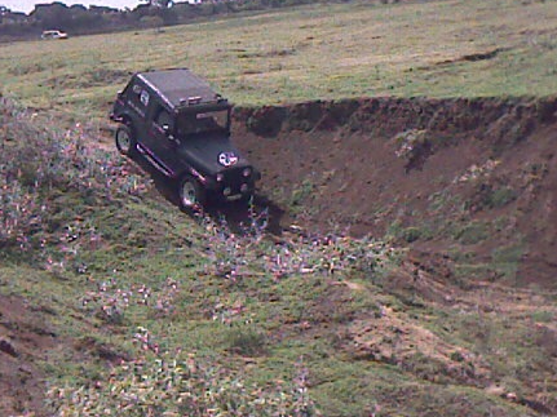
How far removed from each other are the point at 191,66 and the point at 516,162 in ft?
49.6

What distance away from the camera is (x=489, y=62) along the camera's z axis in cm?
1984

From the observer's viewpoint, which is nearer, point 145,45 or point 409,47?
point 409,47

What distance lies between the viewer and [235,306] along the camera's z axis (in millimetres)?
9001

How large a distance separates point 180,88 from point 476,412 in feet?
29.4

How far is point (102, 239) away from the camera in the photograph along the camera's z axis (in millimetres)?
10865

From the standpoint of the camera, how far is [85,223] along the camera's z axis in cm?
1107

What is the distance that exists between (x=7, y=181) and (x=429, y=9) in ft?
122

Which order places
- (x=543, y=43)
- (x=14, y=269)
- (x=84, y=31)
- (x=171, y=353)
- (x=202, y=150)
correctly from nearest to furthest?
(x=171, y=353) → (x=14, y=269) → (x=202, y=150) → (x=543, y=43) → (x=84, y=31)

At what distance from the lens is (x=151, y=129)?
47.3 feet

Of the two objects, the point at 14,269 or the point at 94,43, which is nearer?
the point at 14,269

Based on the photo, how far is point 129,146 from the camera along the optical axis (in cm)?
1515

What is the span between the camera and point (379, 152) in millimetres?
15796

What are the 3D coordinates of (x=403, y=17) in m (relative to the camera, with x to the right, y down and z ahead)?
(6.35, -9.68, 41.66)

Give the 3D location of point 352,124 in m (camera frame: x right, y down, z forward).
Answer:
(1.47, -1.68, 16.52)

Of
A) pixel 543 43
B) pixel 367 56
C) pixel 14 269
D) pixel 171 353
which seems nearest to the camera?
pixel 171 353

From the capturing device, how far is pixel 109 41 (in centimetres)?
4347

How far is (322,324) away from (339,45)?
23.4 metres

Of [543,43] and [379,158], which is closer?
[379,158]

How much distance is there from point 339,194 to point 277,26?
99.0 ft

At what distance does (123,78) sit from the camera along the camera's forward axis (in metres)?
24.1

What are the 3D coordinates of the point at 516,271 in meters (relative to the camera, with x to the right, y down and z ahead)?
(3.64, 0.97, 12.82)

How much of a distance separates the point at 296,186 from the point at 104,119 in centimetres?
464
